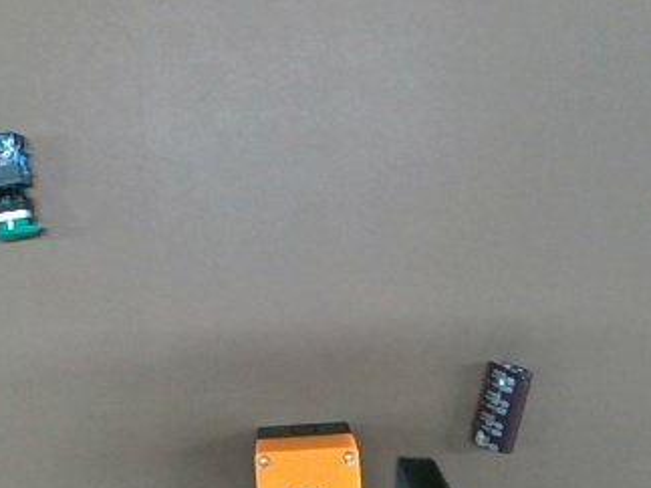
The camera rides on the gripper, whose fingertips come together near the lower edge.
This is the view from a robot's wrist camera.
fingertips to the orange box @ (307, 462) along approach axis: 0.359 m
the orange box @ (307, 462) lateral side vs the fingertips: right
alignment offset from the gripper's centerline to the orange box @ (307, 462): right by 0.072 m / down by 0.170 m
